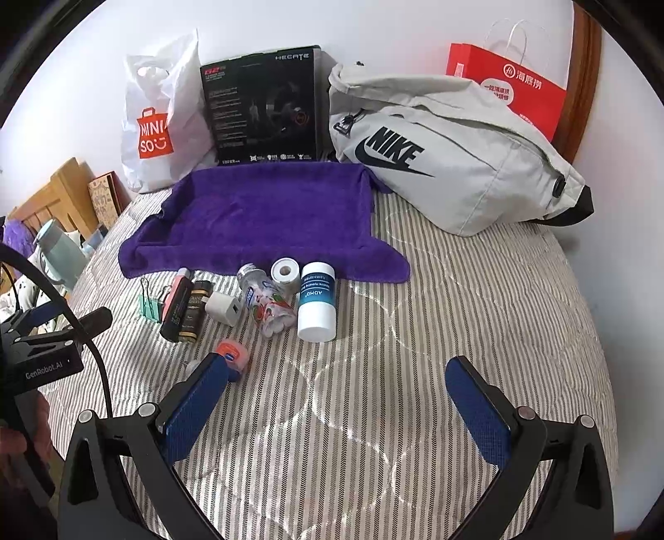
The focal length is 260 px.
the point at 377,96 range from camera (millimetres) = 311
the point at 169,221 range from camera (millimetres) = 340
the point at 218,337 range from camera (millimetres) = 245
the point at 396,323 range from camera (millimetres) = 257
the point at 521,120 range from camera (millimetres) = 209
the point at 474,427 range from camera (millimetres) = 74
